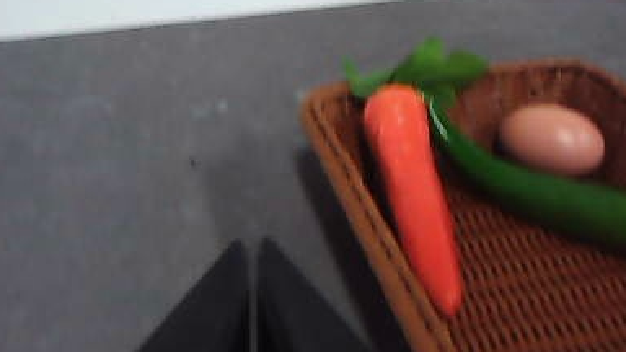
**Question:** Suppose the egg @ (551, 137) and the red-orange carrot switched positions. On which side of the red-orange carrot would the egg @ (551, 137) then be, left or right?
**Answer:** Left.

**Question:** After a horizontal flip of the picture, would the egg @ (551, 137) sit further to the left or right than the red-orange carrot?
**Answer:** Left.

